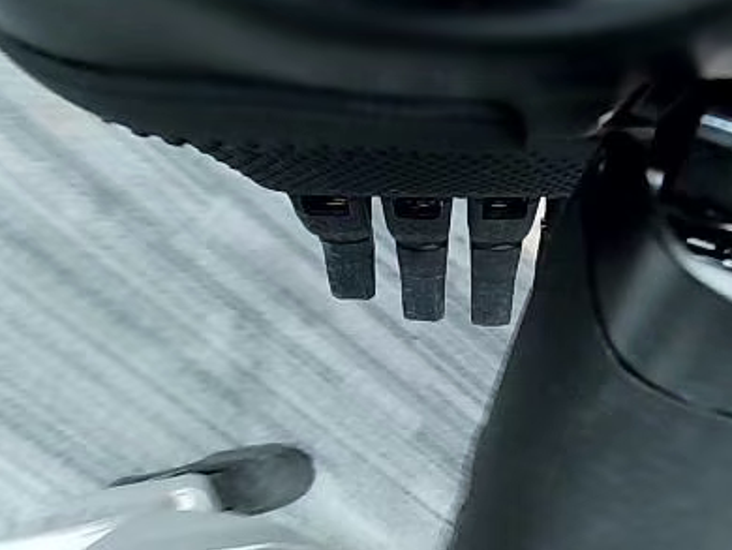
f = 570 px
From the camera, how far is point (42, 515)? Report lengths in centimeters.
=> 56.2 cm
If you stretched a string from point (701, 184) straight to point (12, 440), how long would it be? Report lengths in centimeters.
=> 63.5 cm
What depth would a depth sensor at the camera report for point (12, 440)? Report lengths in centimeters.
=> 56.8 cm
